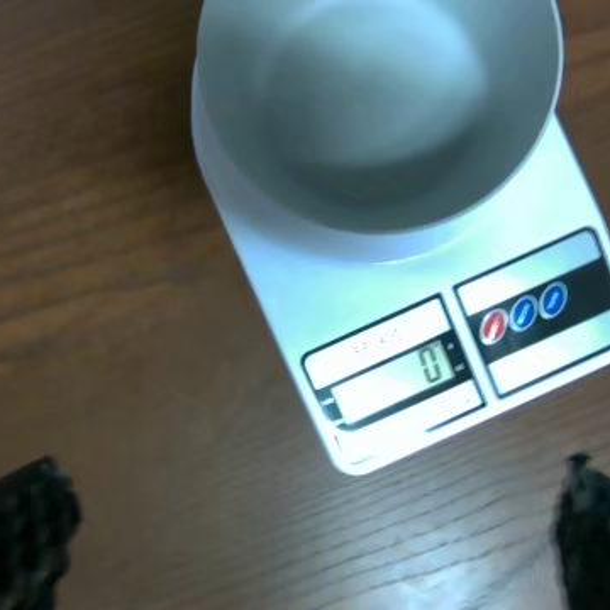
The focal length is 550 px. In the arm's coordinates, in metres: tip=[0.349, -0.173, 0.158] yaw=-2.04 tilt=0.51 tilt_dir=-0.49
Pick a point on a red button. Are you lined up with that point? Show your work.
Red button: at (493, 324)
Going straight down, the gripper lands at: (313, 399)
Gap right in the image ≈ 0.078 m
Gap up in the image ≈ 0.034 m
Image right, in the arm's axes = (cos(yaw), sin(yaw)) = (cos(-2.04), sin(-2.04)) = (-0.452, -0.892)
Image up, in the arm's axes = (-sin(yaw), cos(yaw)) = (0.892, -0.452)
Move = gap right · image right + gap up · image up = 0.078 · (-0.452, -0.892) + 0.034 · (0.892, -0.452) = (-0.005, -0.085) m
Goal = tip + move = (0.349, -0.173) + (-0.005, -0.085) = (0.344, -0.258) m
Distance to move = √((-0.005)² + (-0.085)²) = 0.085 m
Lined up (within 0.02 m)? 0.085 ≥ 0.02, so no
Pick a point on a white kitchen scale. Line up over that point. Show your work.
White kitchen scale: at (441, 321)
Going straight down, the gripper lands at: (313, 399)
Gap right in the image ≈ 0.055 m
Gap up in the image ≈ 0.035 m
Image right, in the arm's axes = (cos(yaw), sin(yaw)) = (cos(-2.04), sin(-2.04)) = (-0.452, -0.892)
Image up, in the arm's axes = (-sin(yaw), cos(yaw)) = (0.892, -0.452)
Move = gap right · image right + gap up · image up = 0.055 · (-0.452, -0.892) + 0.035 · (0.892, -0.452) = (0.006, -0.065) m
Goal = tip + move = (0.349, -0.173) + (0.006, -0.065) = (0.355, -0.238) m
Distance to move = √(0.006² + (-0.065)²) = 0.065 m
Already lined up (within 0.02 m)? 0.065 ≥ 0.02, so no
